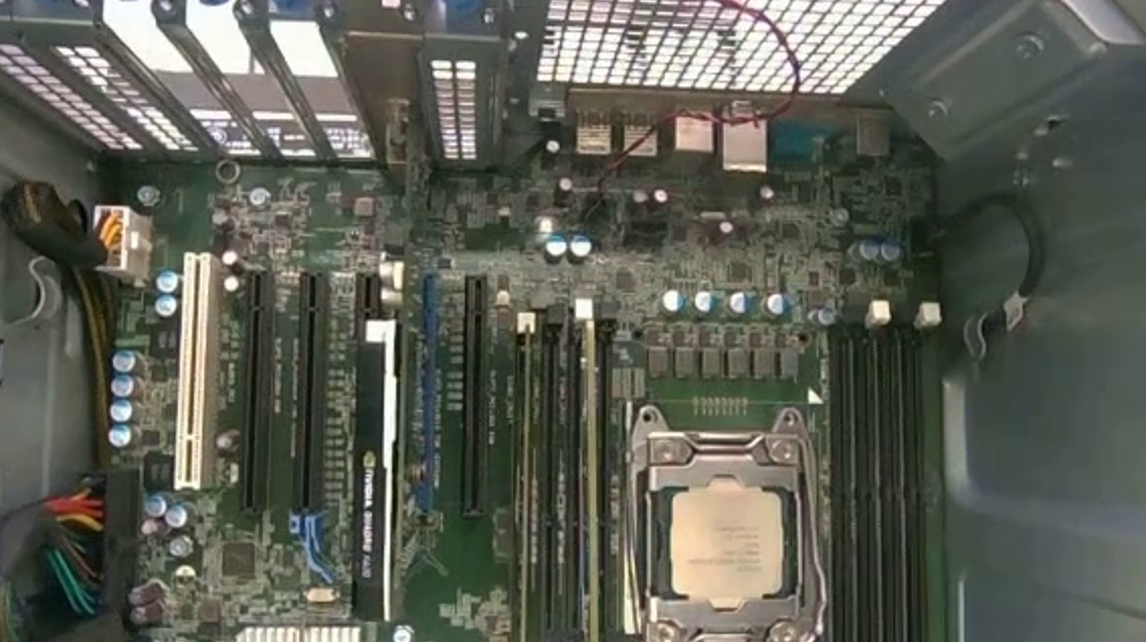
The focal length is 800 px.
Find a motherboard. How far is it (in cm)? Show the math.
Location: (451, 416)
Opposite edges: (147, 495), (939, 460)
Size in pixels = √((939 - 147)² + (495 - 460)²) = 793 px
Real size ≈ 30.4 cm
Distance = focal length · real size / size in pixels = 800 · 30.4 / 793 = 30.7 cm
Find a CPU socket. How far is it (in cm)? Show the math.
Location: (720, 542)
Opposite edges: (627, 536), (817, 541)
Size in pixels = √((817 - 627)² + (541 - 536)²) = 190 px
Real size ≈ 7.4 cm
Distance = focal length · real size / size in pixels = 800 · 7.4 / 190 = 31.2 cm
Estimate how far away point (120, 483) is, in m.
0.279
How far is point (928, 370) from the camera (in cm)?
32.1
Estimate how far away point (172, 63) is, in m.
0.227
